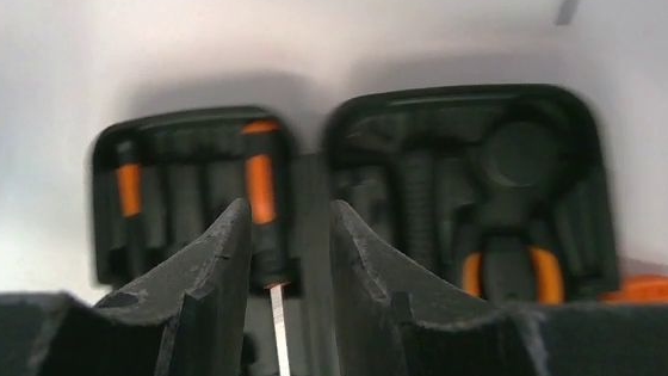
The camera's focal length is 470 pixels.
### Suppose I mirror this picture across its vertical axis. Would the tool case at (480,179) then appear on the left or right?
Left

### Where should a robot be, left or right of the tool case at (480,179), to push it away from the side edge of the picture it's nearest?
Right

